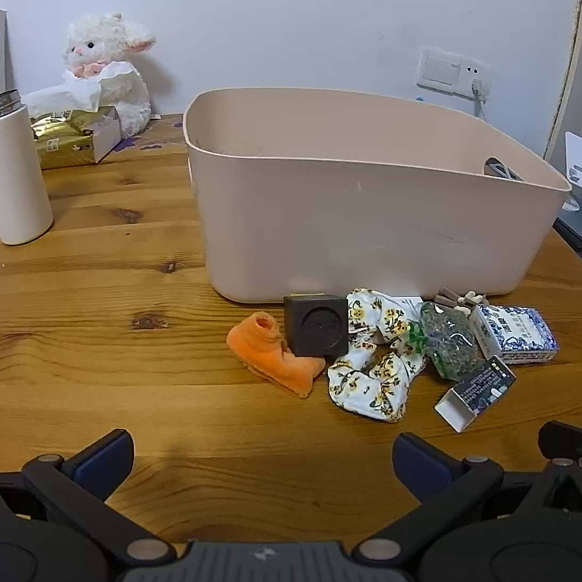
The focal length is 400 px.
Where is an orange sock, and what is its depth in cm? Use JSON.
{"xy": [256, 341], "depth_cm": 20.8}
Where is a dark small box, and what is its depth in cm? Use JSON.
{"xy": [315, 320], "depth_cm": 22.6}
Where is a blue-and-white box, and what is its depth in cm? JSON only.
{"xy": [516, 334], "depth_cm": 24.2}
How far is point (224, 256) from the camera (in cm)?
24.4
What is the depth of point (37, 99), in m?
0.422
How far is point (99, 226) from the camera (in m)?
0.359
